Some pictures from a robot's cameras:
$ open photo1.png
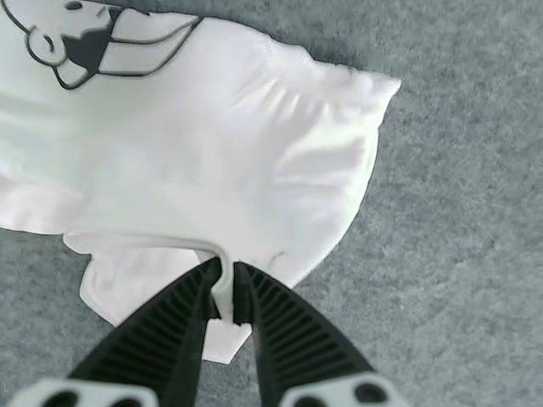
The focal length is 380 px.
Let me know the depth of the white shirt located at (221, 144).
8.6 inches
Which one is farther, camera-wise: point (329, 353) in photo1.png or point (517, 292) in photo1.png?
point (517, 292) in photo1.png
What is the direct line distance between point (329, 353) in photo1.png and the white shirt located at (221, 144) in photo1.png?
5.9 inches
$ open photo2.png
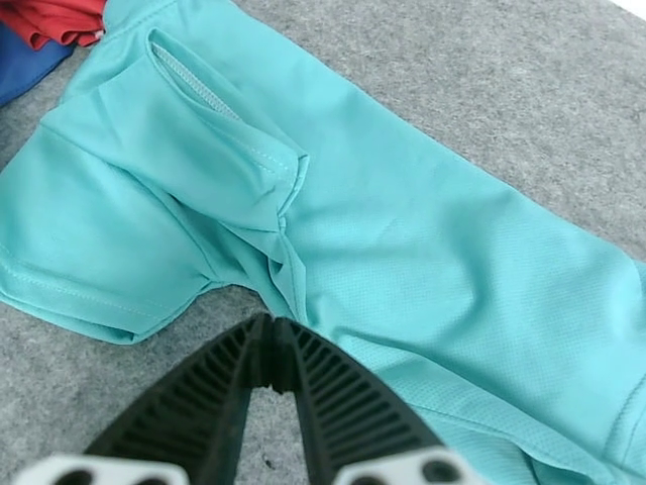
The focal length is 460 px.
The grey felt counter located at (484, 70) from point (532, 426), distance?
8.6 inches
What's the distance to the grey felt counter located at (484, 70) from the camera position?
11.9 inches
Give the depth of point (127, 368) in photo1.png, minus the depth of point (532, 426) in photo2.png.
-4.6 inches
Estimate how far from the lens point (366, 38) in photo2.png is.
12.3 inches
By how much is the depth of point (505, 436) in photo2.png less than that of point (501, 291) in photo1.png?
2.2 inches
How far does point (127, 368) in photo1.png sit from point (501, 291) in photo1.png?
9.9 inches
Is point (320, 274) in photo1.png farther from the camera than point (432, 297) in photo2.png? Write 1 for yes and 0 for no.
1
